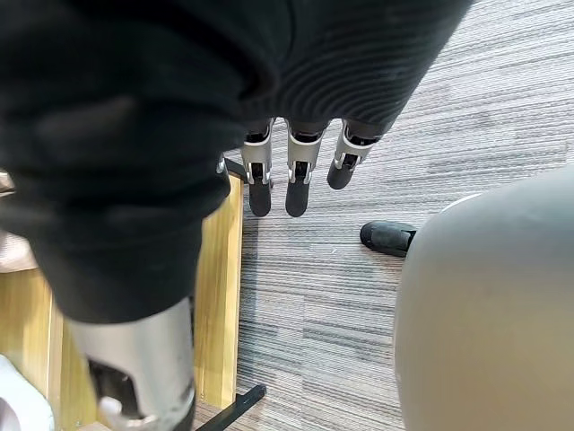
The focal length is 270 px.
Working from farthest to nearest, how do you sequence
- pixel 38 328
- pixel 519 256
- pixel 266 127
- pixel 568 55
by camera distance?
pixel 568 55 → pixel 38 328 → pixel 266 127 → pixel 519 256

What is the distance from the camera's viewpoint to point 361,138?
108 mm

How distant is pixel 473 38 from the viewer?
492mm

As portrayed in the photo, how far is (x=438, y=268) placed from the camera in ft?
0.29

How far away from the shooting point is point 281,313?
66.0 cm

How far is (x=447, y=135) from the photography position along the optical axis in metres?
0.50

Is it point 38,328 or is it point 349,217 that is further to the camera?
point 349,217

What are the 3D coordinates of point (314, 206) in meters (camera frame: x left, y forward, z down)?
(-0.080, 0.632, -0.043)

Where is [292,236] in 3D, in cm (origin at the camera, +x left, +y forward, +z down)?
(-3.1, 65.6, 3.0)

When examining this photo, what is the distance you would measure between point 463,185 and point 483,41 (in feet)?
0.86

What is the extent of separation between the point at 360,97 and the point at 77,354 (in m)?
0.47

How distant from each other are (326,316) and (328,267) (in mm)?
109

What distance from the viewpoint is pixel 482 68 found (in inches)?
18.98

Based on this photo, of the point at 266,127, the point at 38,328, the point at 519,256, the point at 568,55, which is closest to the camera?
the point at 519,256

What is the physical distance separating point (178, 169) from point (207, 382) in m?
0.67

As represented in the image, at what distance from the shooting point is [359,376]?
0.56 m

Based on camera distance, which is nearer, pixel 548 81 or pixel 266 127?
pixel 266 127

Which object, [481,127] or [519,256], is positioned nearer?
[519,256]

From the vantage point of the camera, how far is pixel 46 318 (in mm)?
327

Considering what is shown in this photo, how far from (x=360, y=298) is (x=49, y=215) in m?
0.58

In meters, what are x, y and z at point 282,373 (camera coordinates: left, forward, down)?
(-0.007, 0.648, 0.358)

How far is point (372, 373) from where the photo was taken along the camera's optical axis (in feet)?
1.78

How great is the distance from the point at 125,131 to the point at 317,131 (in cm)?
6.8
